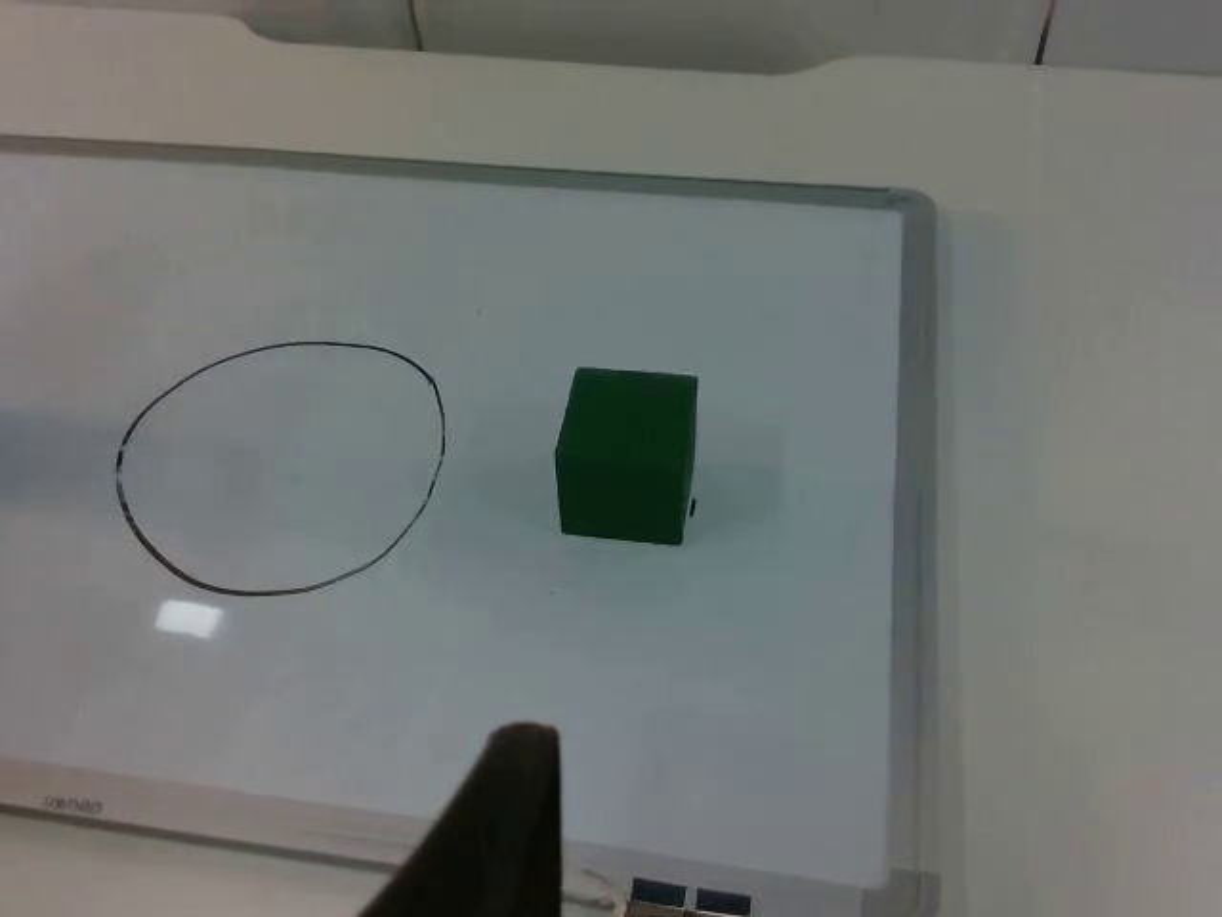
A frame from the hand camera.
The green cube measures 0.051m across.
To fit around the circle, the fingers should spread 0.141m.
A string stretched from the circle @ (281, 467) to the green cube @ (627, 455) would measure 0.167m.
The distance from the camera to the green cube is 0.426m.
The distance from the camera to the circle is 0.503m.
